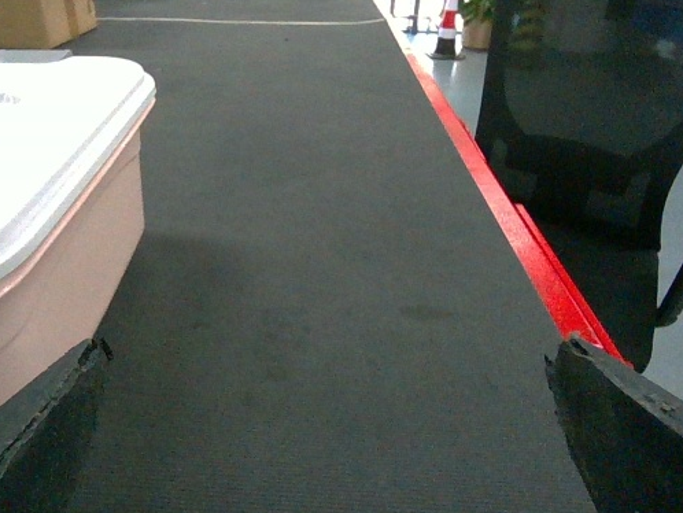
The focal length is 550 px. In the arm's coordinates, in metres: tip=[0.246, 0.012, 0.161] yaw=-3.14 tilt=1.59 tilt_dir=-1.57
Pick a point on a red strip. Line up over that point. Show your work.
Red strip: pixel (573, 317)
Going straight down, the gripper lands: below the picture
Error right in the picture ~ 0.223 m
Error up in the picture ~ 0.268 m
Picture right, in the arm's axes = (cos(yaw), sin(yaw)) = (cos(-3.14), sin(-3.14)) = (-1.000, -0.002)
Picture up, in the arm's axes = (-sin(yaw), cos(yaw)) = (0.002, -1.000)
Move = error right * picture right + error up * picture up = 0.223 * (-1.000, -0.002) + 0.268 * (0.002, -1.000) = (-0.222, -0.268) m
Goal = tip + move = (0.246, 0.012) + (-0.222, -0.268) = (0.024, -0.256) m
Distance to move = sqrt((-0.222)**2 + (-0.268)**2) = 0.348 m
Lined up before the move (within 0.02 m)? 0.348 >= 0.02, so no
